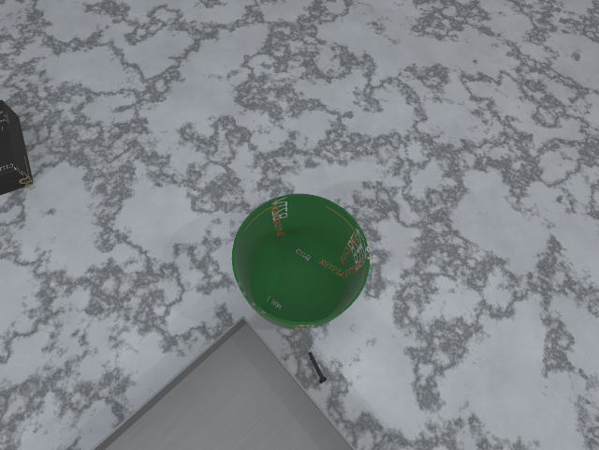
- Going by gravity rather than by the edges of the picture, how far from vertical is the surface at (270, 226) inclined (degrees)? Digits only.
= 6
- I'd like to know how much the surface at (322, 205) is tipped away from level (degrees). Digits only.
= 89
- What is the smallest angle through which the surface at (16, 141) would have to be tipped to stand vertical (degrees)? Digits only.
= 0
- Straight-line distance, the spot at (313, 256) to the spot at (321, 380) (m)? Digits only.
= 0.099
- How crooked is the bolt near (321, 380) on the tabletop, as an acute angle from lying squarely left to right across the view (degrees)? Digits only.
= 63
